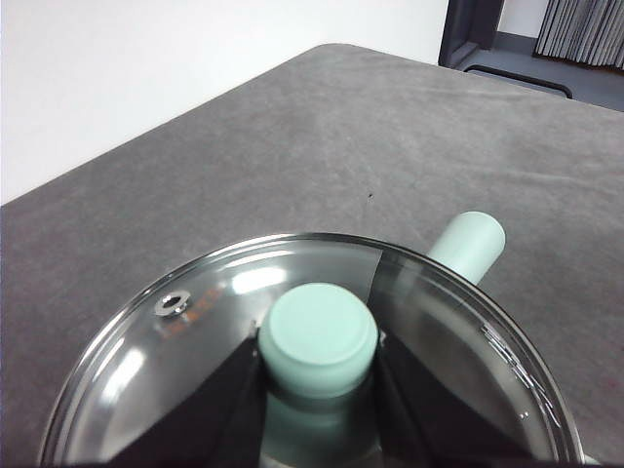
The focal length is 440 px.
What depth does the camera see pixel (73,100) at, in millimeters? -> roughly 455 mm
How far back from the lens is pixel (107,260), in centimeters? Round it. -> roughly 38 cm
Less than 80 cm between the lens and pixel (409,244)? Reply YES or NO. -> YES
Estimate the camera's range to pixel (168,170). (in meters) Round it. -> roughly 0.48 m
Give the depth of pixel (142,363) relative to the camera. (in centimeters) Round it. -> roughly 16 cm
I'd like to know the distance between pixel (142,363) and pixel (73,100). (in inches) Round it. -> roughly 16 in
